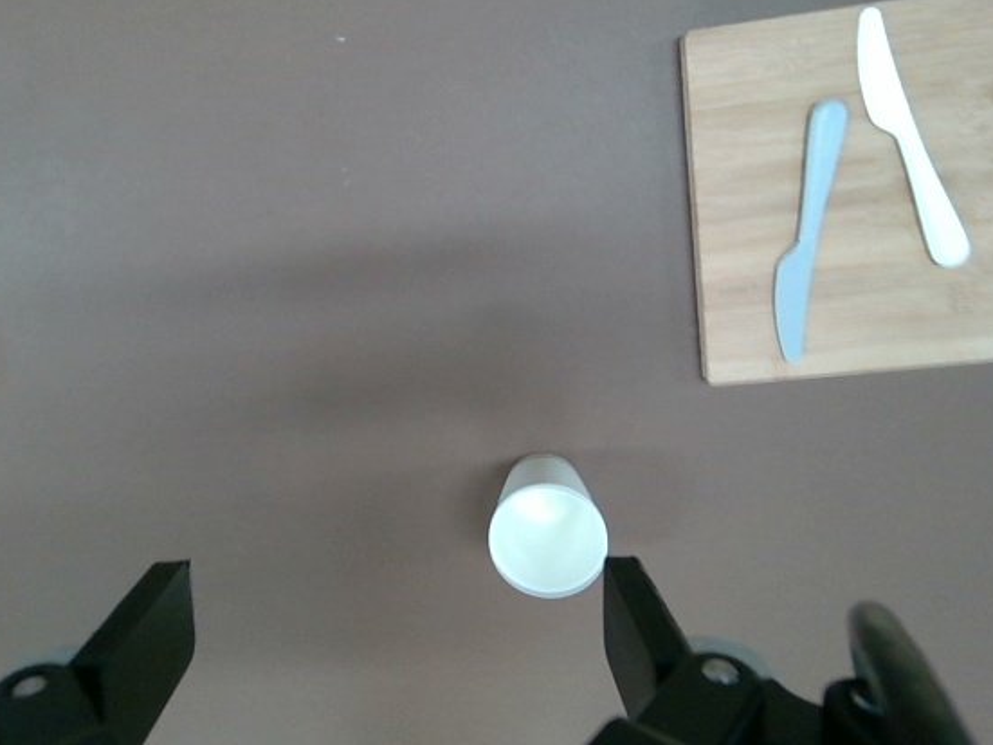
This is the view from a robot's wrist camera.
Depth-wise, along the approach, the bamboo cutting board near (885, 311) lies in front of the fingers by 30.7 cm.
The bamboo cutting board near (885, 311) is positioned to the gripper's right.
